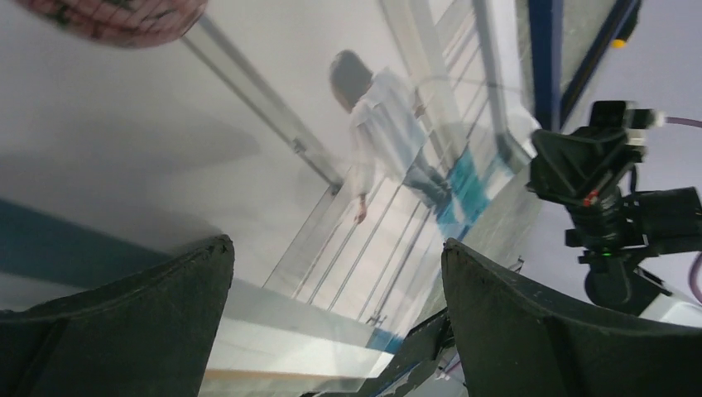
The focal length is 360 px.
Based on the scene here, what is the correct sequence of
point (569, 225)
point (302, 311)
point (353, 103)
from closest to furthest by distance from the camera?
point (353, 103), point (302, 311), point (569, 225)

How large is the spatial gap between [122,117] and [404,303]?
0.895ft

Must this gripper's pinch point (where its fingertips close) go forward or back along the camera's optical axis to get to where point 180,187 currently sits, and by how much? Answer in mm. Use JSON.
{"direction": "back", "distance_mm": 24}

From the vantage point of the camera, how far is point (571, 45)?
41.7cm

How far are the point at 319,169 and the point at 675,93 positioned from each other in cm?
73.3

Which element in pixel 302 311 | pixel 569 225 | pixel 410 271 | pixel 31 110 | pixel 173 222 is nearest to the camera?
pixel 31 110

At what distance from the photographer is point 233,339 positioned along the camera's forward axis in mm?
176

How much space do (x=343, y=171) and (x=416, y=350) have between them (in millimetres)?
315

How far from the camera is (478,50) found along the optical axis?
9.55 inches

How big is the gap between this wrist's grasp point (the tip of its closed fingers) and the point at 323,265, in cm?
6.3

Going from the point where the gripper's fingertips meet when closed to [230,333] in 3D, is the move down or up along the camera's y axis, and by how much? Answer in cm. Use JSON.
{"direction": "down", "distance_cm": 4.7}

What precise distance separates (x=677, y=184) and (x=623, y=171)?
36.2 cm

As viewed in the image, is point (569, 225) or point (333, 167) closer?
point (333, 167)

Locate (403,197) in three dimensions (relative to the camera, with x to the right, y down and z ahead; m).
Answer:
(0.037, -0.002, 0.248)

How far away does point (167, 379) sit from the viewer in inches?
3.79

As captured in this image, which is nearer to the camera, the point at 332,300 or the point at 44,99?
the point at 44,99

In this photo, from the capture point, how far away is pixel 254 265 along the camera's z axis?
0.549 feet

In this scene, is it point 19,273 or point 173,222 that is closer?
point 19,273

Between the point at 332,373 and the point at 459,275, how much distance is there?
19.3cm

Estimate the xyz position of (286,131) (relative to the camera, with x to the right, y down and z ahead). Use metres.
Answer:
(-0.027, -0.029, 0.150)

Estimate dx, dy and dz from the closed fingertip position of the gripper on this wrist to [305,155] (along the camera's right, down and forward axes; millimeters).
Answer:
(-14, -38, 15)

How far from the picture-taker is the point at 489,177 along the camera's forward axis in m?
0.362

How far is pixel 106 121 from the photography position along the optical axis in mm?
101

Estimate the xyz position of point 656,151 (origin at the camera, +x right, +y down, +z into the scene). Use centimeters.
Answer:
(53.7, -8.6, 62.0)

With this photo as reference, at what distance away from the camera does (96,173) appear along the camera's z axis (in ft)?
0.342

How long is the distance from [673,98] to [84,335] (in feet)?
2.735

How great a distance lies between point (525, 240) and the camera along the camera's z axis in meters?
0.697
